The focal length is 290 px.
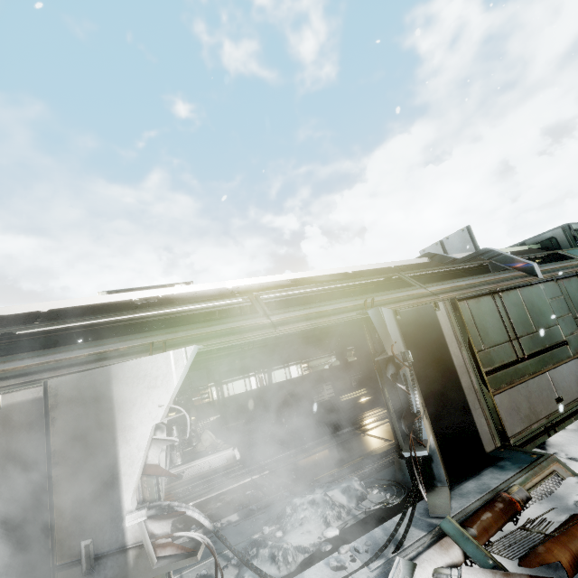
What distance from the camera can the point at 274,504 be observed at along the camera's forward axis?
5871 mm

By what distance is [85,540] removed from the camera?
2.56 metres

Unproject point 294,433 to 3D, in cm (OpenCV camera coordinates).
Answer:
(20, 499, 995)

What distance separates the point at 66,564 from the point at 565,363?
8737 mm

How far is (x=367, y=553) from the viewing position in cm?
334

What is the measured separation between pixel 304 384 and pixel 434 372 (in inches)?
329

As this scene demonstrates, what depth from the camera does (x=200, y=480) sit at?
27.5 feet

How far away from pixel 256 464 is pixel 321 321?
611 centimetres

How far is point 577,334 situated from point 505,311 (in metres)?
2.38

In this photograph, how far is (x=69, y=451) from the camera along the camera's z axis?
2721 millimetres

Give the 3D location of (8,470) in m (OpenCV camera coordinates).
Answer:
(-2.75, 1.78, 2.83)

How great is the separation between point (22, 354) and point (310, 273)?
6212 millimetres

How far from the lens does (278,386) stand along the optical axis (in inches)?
483

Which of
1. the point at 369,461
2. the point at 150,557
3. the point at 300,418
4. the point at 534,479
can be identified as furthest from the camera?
the point at 300,418

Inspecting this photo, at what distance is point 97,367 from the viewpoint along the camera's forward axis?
3.44 metres

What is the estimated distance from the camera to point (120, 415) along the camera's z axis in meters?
2.80

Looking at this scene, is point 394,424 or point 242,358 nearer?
point 394,424

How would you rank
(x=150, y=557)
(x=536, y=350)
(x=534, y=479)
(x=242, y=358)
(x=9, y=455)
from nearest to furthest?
(x=150, y=557) < (x=9, y=455) < (x=534, y=479) < (x=536, y=350) < (x=242, y=358)

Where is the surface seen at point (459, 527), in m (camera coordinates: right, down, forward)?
(1.93, 2.71, 3.28)

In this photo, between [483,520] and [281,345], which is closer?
[483,520]

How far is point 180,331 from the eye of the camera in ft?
13.6

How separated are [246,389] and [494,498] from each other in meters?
9.28

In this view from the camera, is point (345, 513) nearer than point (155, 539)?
No
